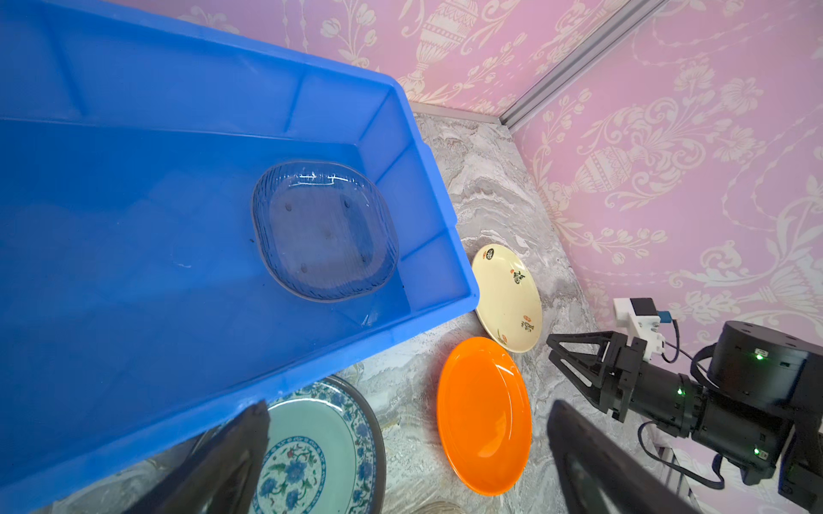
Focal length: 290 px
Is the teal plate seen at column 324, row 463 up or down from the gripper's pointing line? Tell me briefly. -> Go down.
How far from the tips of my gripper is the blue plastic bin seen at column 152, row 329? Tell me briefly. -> 21.1 cm away.
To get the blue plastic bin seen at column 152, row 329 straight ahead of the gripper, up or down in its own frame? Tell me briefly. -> It's down in the gripper's frame.
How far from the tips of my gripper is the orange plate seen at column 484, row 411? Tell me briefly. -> 29.7 cm away.
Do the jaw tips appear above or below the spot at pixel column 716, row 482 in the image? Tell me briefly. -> The jaw tips appear above the spot at pixel column 716, row 482 in the image.
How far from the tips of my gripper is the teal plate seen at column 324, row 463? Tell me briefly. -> 19.4 cm away.
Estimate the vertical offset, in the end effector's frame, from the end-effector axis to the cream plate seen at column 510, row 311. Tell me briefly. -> It's 18.5 cm down in the gripper's frame.
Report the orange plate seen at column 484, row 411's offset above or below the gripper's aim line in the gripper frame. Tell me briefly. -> Move 22.8 cm down.
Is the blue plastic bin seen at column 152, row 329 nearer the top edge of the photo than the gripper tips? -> Yes.
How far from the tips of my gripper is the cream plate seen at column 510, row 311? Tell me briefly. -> 37.8 cm away.
